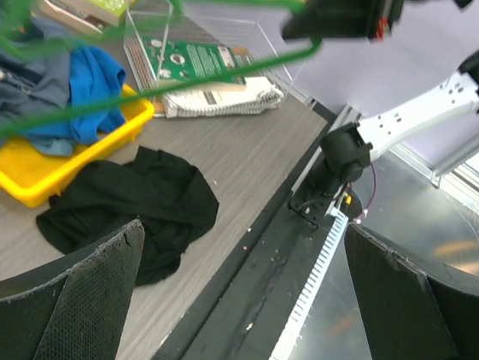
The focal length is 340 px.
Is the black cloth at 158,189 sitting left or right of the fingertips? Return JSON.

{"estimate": "left"}

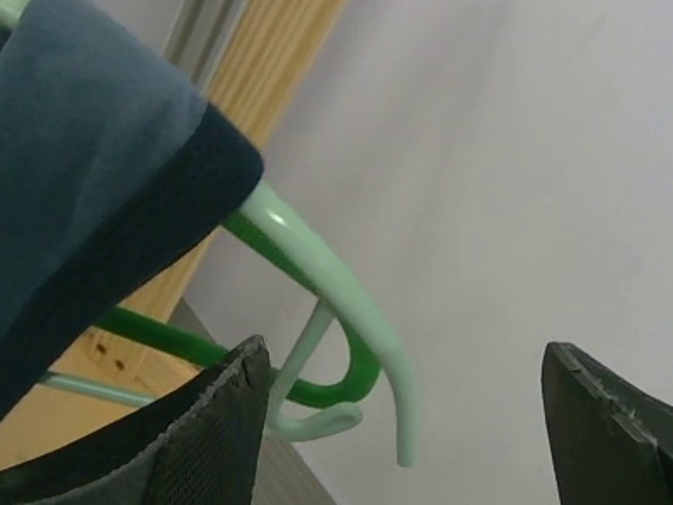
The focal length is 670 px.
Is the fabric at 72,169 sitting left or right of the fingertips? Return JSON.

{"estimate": "left"}

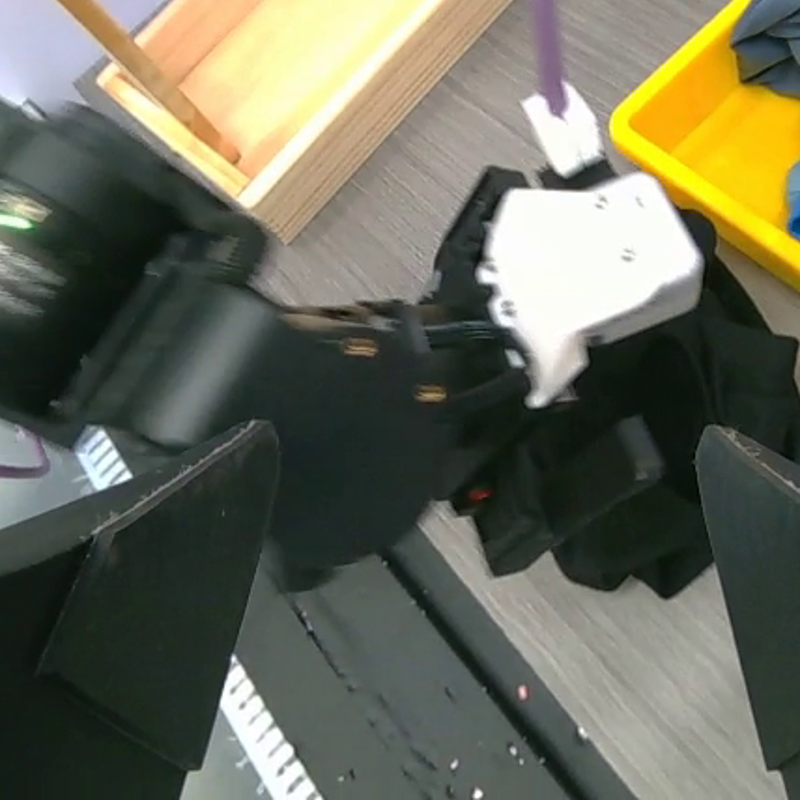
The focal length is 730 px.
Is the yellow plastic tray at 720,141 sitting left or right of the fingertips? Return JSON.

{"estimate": "right"}

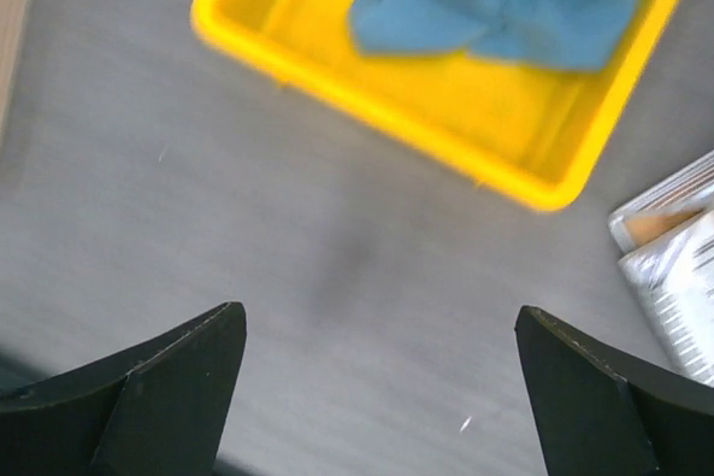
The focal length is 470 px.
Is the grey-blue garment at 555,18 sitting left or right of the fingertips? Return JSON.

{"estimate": "right"}

